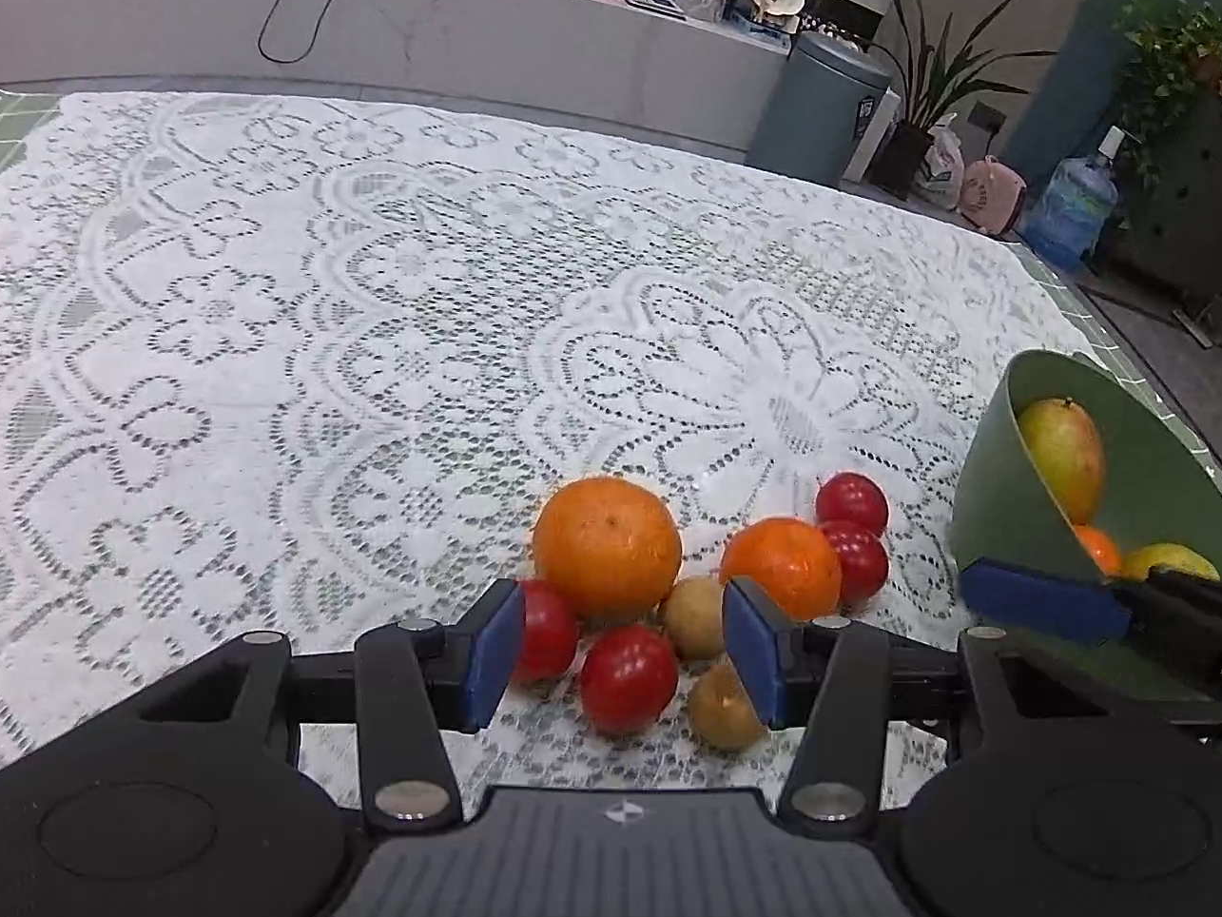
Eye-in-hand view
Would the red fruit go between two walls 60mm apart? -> yes
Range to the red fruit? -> 195mm
